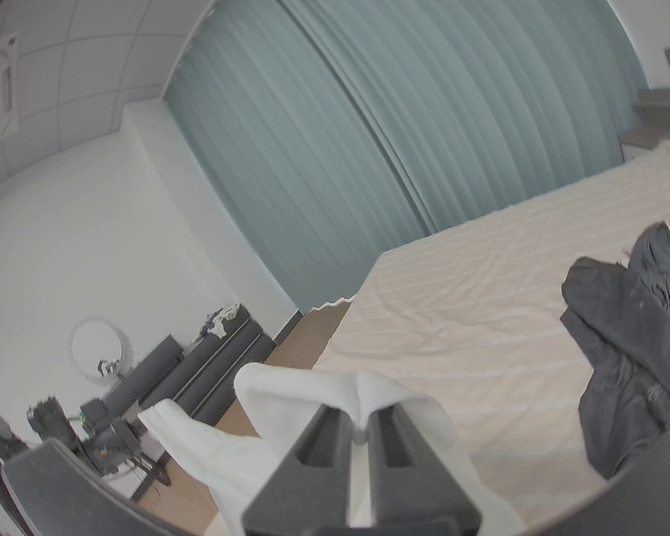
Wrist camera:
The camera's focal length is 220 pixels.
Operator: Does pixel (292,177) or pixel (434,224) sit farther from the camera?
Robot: Pixel (292,177) lies farther out.
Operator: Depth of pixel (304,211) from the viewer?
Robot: About 6 feet.
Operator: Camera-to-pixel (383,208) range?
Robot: The depth is 5 feet.
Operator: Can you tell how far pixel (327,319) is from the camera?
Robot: That's 7 feet.
